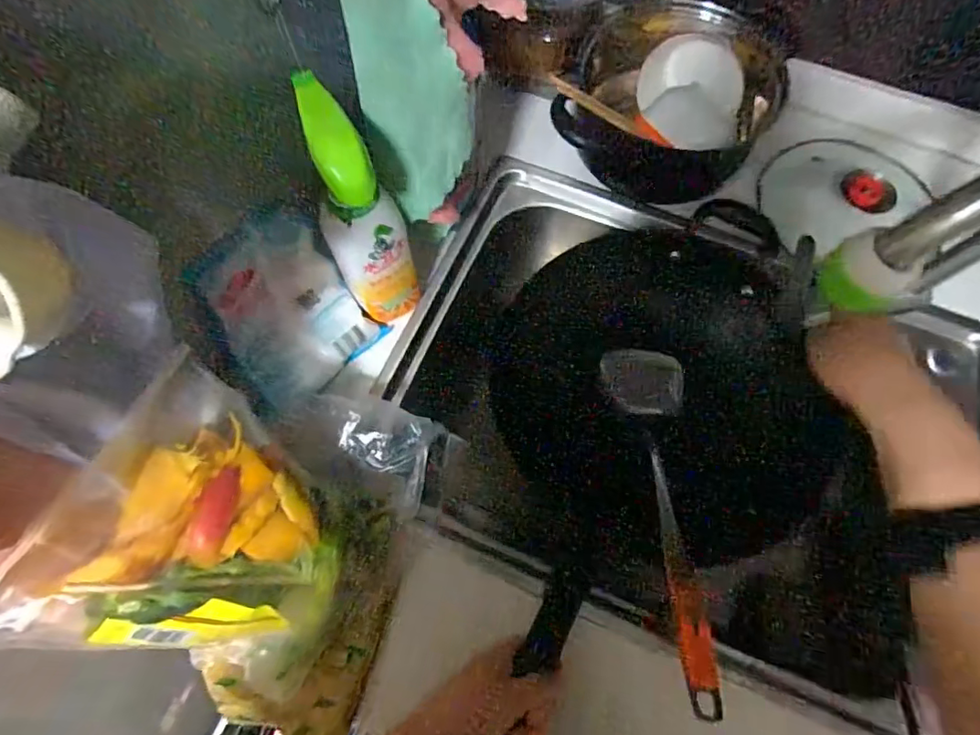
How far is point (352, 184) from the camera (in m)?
0.416
